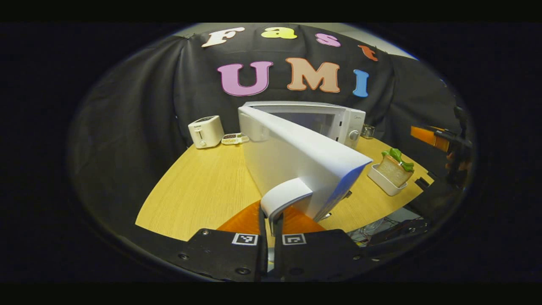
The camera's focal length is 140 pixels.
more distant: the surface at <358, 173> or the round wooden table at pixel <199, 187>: the round wooden table at pixel <199, 187>
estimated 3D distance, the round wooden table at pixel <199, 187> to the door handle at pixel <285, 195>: 32 centimeters
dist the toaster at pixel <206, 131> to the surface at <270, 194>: 53 centimeters
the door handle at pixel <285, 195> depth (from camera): 11 centimeters
